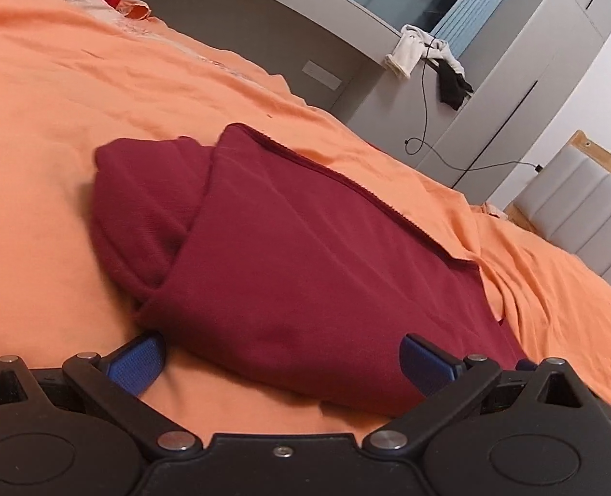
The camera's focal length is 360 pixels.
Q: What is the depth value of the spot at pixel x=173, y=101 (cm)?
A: About 38.6 cm from the camera.
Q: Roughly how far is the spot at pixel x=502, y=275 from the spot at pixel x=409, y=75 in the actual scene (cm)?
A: That's roughly 147.1 cm.
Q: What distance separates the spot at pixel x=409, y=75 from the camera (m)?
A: Its depth is about 1.685 m.
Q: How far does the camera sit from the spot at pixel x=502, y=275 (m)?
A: Approximately 0.579 m.
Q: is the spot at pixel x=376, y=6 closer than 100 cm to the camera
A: no
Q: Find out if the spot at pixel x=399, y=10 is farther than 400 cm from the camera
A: no
